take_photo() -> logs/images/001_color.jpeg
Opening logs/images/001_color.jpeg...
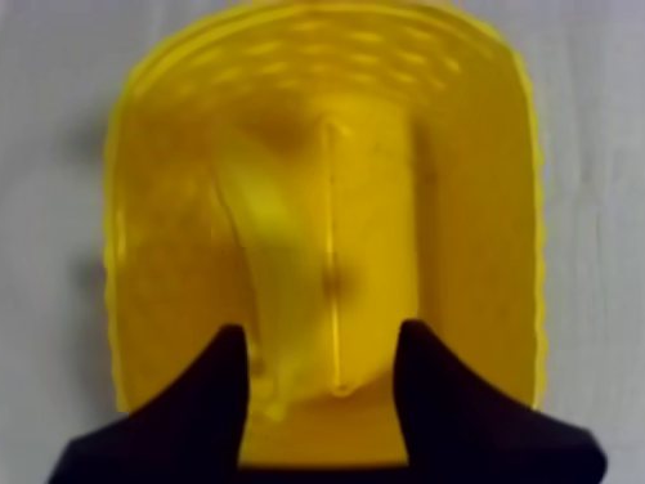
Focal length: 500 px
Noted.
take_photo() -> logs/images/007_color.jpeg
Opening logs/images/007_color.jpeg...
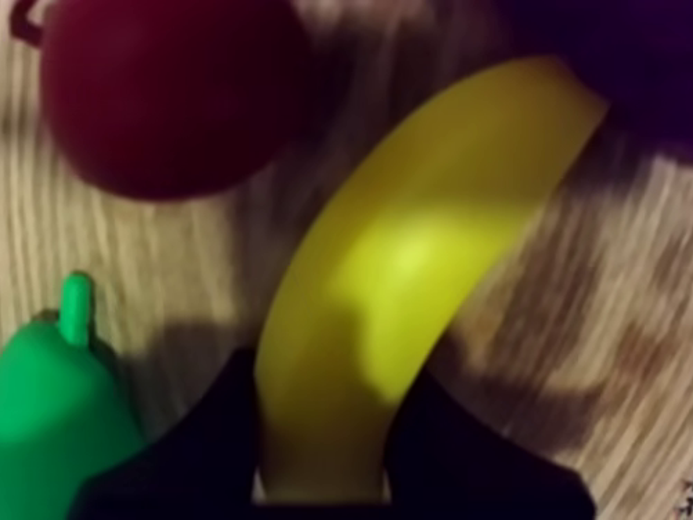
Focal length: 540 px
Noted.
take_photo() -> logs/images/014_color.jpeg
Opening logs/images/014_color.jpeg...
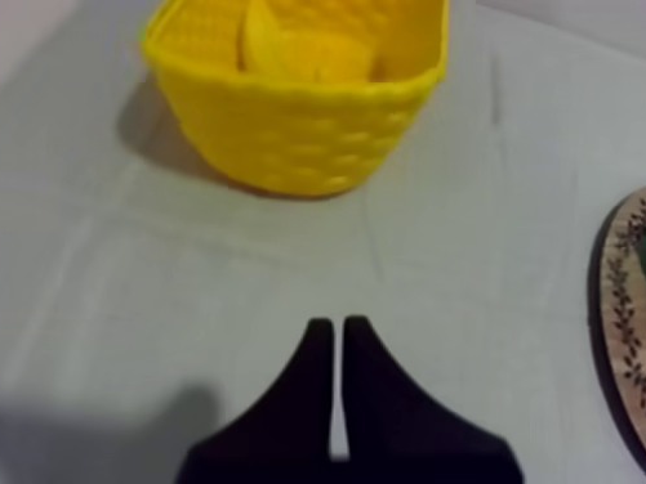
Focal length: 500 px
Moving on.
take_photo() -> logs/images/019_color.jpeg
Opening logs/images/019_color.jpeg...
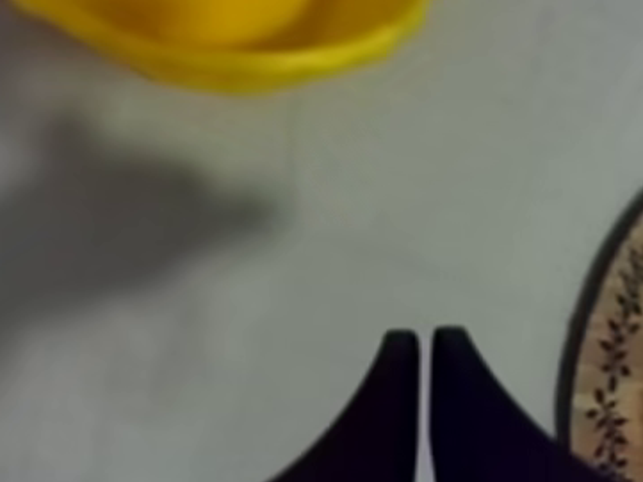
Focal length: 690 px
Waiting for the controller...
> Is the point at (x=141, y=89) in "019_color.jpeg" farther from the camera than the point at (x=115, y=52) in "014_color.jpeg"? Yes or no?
No
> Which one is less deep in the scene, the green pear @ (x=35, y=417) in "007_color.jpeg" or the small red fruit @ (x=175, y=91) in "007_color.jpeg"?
The small red fruit
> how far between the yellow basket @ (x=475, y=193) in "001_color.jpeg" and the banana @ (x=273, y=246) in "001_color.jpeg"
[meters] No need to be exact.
About 0.13 m
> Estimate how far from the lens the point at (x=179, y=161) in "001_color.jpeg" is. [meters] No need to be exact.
About 0.26 m
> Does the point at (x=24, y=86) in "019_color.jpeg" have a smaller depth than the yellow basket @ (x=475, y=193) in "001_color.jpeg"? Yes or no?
No
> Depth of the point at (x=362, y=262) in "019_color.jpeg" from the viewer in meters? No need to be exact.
About 0.35 m
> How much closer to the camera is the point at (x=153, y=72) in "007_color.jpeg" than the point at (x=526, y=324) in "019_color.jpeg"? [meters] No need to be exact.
0.29 m
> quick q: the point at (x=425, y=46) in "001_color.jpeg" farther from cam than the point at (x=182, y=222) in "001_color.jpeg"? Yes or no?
No
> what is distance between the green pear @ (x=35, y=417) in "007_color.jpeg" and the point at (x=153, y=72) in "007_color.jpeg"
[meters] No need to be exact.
About 0.09 m
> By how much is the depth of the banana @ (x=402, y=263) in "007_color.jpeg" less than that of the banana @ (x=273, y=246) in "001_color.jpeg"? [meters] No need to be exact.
0.22 m
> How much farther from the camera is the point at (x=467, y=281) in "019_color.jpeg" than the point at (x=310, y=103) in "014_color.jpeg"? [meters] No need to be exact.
0.09 m
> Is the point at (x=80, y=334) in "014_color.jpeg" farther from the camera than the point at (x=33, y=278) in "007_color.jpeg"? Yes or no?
Yes
